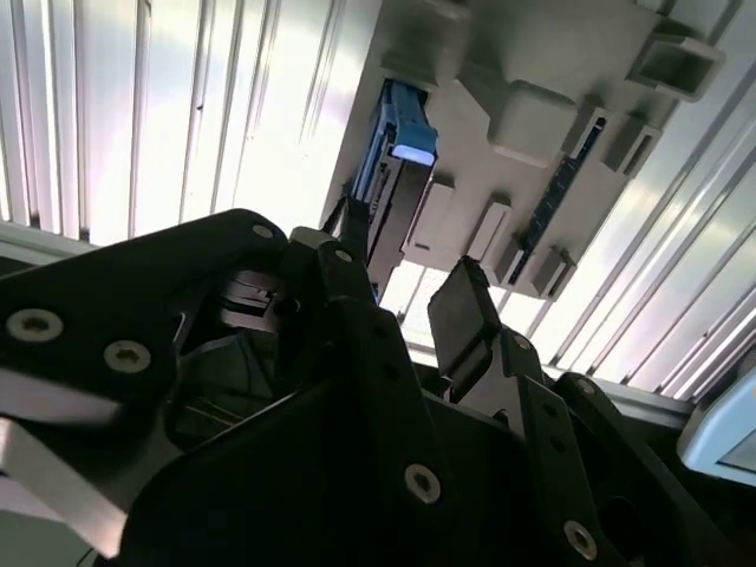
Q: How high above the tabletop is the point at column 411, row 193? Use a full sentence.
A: Relative to the tabletop, the height of the point at column 411, row 193 is 15.7 centimetres.
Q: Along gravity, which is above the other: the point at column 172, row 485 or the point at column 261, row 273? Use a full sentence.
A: Of the point at column 172, row 485 and the point at column 261, row 273, the point at column 172, row 485 is higher.
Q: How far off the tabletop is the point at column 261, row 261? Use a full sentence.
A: Relative to the tabletop, the height of the point at column 261, row 261 is 25.9 centimetres.
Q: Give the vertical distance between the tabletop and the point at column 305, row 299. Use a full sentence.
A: Measured up from the tabletop, the point at column 305, row 299 is at 25.8 centimetres.
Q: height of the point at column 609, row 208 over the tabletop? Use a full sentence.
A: Measured up from the tabletop, the point at column 609, row 208 is at 0.0 centimetres.
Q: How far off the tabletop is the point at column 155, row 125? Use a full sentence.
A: The point at column 155, row 125 is 0.0 centimetres above the tabletop.
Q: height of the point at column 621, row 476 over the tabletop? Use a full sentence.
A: Relative to the tabletop, the height of the point at column 621, row 476 is 28.7 centimetres.
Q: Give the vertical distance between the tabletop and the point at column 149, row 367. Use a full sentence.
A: Relative to the tabletop, the height of the point at column 149, row 367 is 30.0 centimetres.
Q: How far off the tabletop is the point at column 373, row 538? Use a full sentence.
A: Measured up from the tabletop, the point at column 373, row 538 is at 31.4 centimetres.
